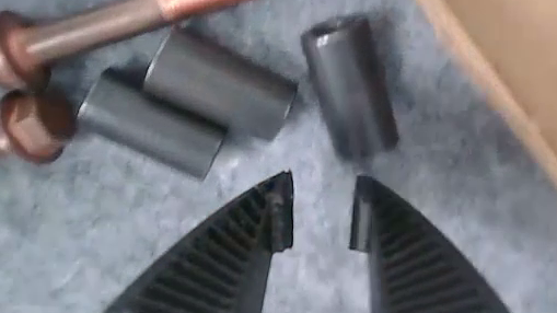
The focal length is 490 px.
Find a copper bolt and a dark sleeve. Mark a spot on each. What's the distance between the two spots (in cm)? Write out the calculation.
Copper bolt: pixel (130, 23), depth ~ 12.1 cm
Dark sleeve: pixel (350, 89), depth ~ 12.1 cm
Gap across the image ~ 5.6 cm
Depth gap = 12.1 - 12.1 = 0.0 cm
Distance = sqrt(gap across the image**2 + depth gap**2) = sqrt(5.6**2 + 0.0**2) = 5.6 cm
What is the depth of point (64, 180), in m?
0.144
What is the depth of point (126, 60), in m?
0.132
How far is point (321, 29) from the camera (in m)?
0.124
